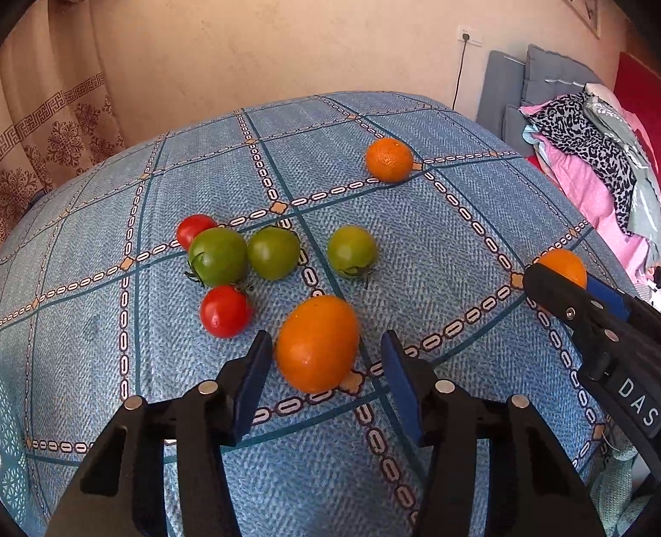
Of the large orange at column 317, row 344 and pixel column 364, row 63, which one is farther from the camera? pixel column 364, row 63
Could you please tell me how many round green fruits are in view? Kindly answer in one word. Three
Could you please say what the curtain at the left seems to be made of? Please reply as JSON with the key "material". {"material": "fabric"}
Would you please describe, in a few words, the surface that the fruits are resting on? A blue patterned cloth
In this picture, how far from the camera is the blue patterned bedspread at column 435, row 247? 16.2 cm
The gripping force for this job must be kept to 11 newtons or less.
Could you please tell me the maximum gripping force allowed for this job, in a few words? 11 newtons
